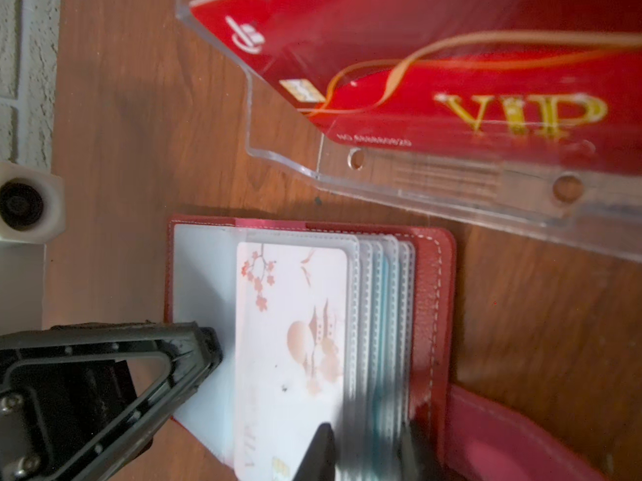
**OK, so which way does the blossom-printed white card at x=290, y=279 need to be slid to line up with the gripper, left or right in this view?
1: left 2: right**
2

**Does the red VIP card at x=489, y=62 lie to the left of the claw here?
1: Yes 2: No**
2

**The red card holder at x=433, y=242 is the destination. Which way should the blossom-printed white card at x=290, y=279 be pushed: left or right?
1: right 2: left**
1

**In this wrist-camera image, is the red VIP card at x=489, y=62 closer to the camera than the red card holder at x=433, y=242 or farther from it?
1: closer 2: farther**
1

